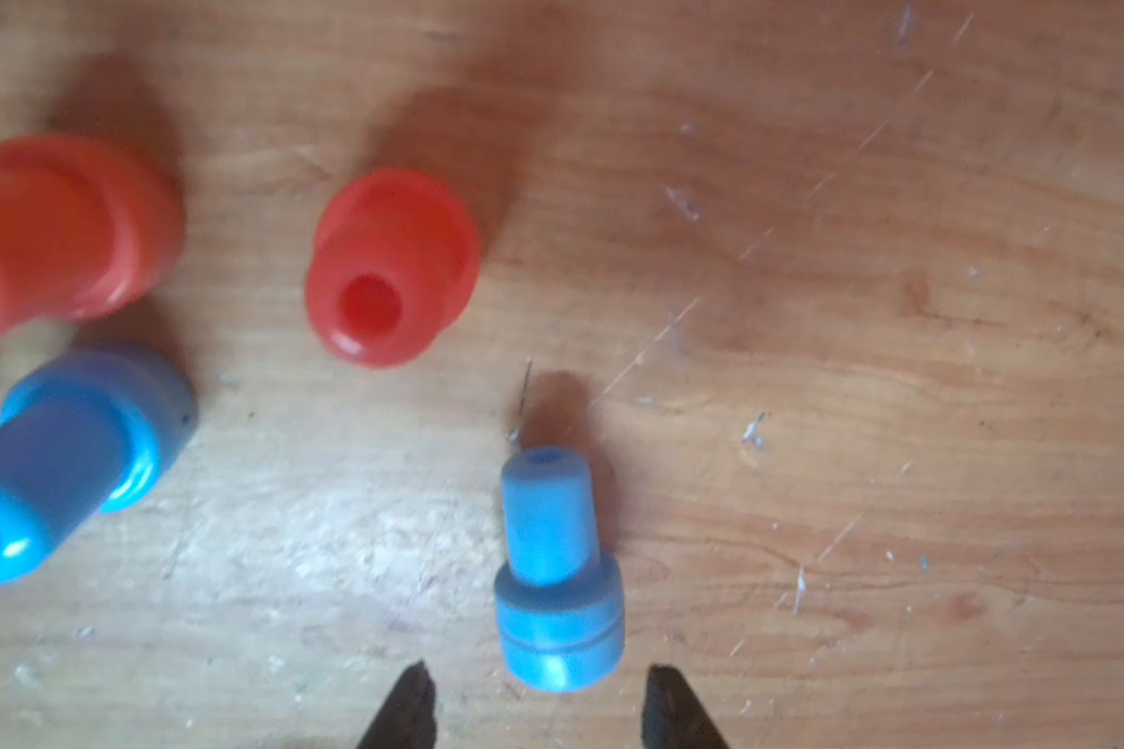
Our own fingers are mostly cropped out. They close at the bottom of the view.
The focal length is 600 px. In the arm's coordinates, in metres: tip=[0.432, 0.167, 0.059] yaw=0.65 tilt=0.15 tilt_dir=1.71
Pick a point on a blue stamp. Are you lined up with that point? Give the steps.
Blue stamp: pixel (554, 573)
Spot straight below the gripper: (540, 611)
Error right in the picture ≈ 0.004 m
Error up in the picture ≈ 0.005 m
Picture right, in the arm's axes = (cos(yaw), sin(yaw)) = (cos(0.65), sin(0.65)) = (0.796, 0.605)
Picture up, in the arm's axes = (-sin(yaw), cos(yaw)) = (-0.605, 0.796)
Move = error right × picture right + error up × picture up = 0.004 × (0.796, 0.605) + 0.005 × (-0.605, 0.796) = (0.000, 0.006) m
Target = tip + move = (0.432, 0.167) + (0.000, 0.006) = (0.432, 0.173) m
Length of the move = √(0.000² + 0.006²) = 0.006 m
Lined up (within 0.02 m)? 0.006 < 0.02, so yes
